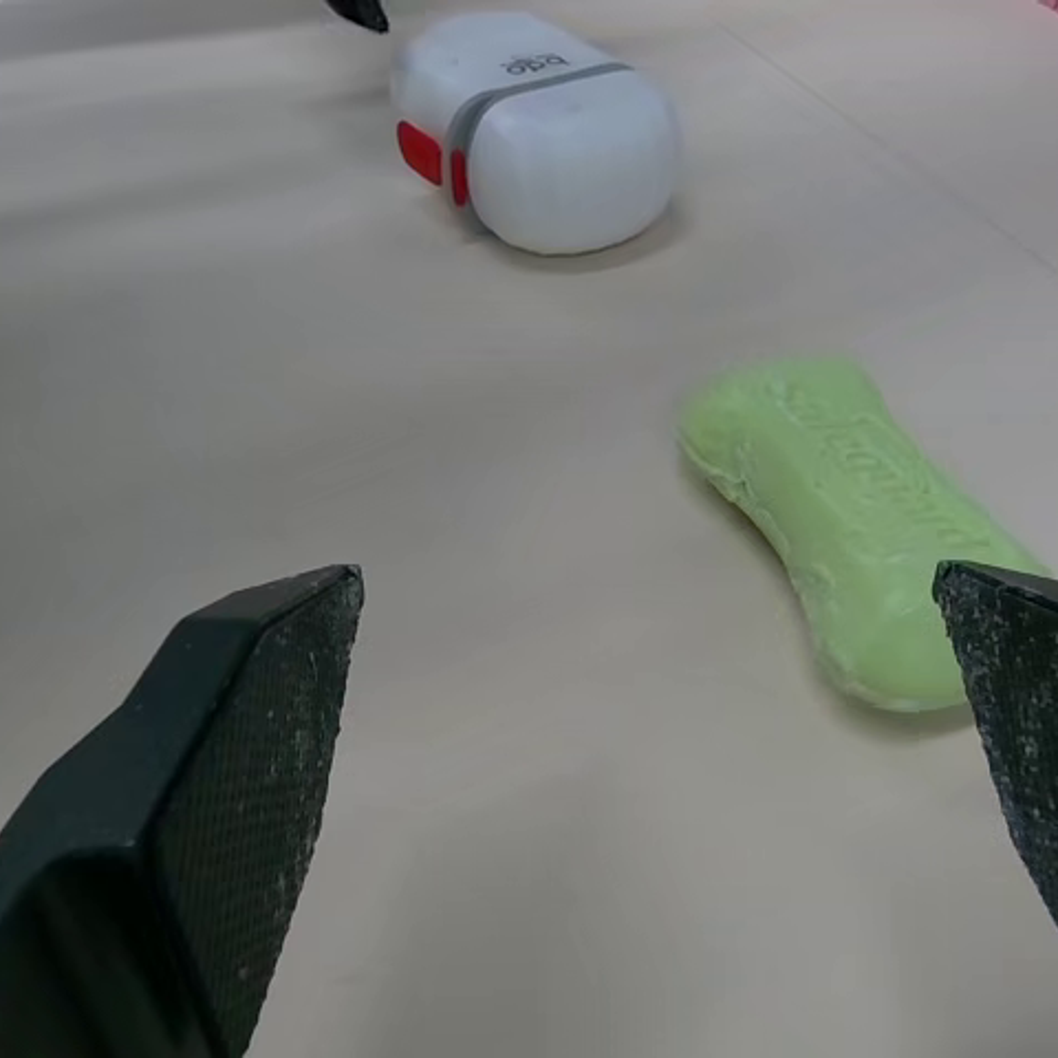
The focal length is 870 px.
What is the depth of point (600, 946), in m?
0.123
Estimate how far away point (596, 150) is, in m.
0.241
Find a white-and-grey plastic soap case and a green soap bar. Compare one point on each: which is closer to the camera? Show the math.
White-and-grey plastic soap case: at (545, 137), depth ≈ 23.7 cm
Green soap bar: at (799, 439), depth ≈ 17.4 cm
Comparison: 17.4 < 23.7
Closer: green soap bar
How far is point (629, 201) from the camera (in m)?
0.250
